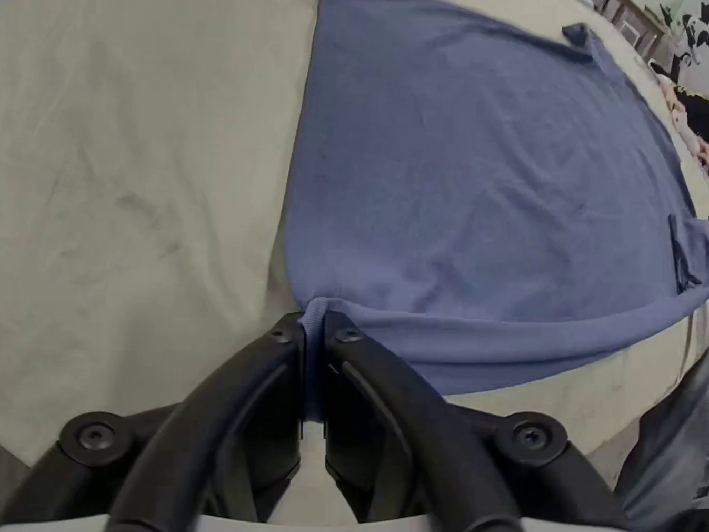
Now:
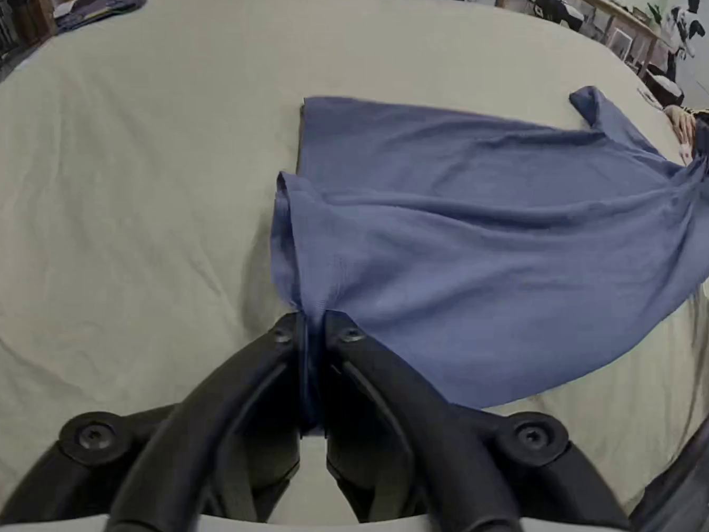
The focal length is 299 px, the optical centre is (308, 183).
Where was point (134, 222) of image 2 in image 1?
[155, 46]
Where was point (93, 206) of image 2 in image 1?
[114, 40]
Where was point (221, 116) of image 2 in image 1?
out of view
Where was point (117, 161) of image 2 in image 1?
[141, 12]
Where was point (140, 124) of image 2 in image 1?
out of view
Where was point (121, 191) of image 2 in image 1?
[143, 29]
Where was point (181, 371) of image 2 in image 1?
[185, 155]
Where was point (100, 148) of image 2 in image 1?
[123, 6]
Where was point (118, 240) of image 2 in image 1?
[136, 60]
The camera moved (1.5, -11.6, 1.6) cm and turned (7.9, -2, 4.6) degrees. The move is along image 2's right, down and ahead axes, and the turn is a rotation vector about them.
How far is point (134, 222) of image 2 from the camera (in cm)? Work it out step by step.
Same point in image 1: (155, 46)
Lens distortion: too large to triangulate
Depth: about 23.9 cm
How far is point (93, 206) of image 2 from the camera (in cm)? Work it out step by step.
Same point in image 1: (114, 40)
Lens distortion: too large to triangulate
Depth: about 24.7 cm
